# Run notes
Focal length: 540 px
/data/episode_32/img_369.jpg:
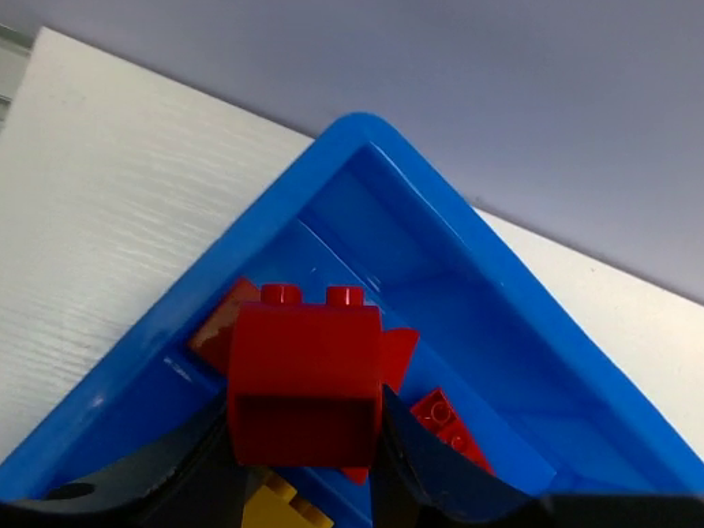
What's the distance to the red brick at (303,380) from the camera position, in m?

0.116 metres

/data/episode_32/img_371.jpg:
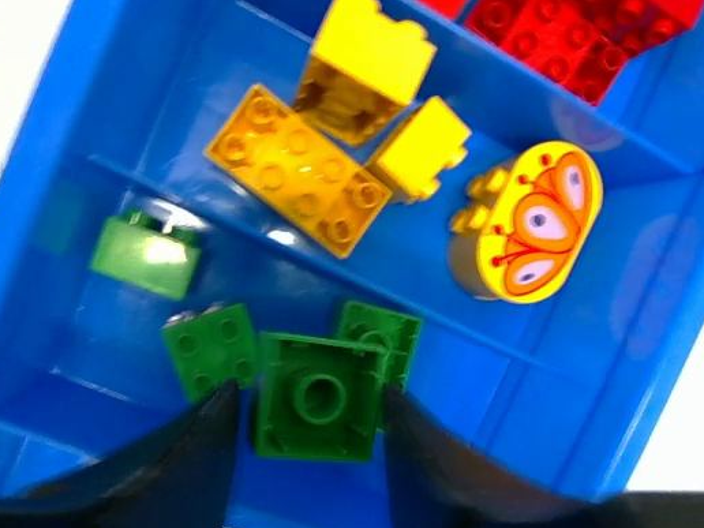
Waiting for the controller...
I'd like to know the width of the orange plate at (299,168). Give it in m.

0.033 metres

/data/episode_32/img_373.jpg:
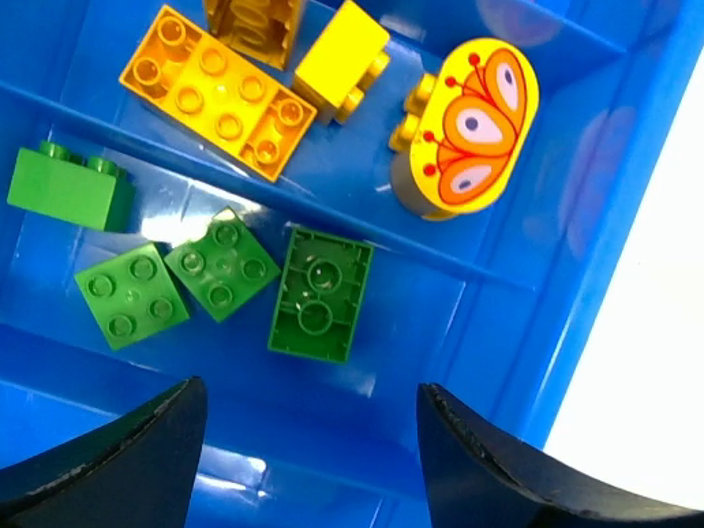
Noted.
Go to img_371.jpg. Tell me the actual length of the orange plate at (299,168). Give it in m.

0.064 metres

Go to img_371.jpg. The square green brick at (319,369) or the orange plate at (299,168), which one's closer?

the square green brick

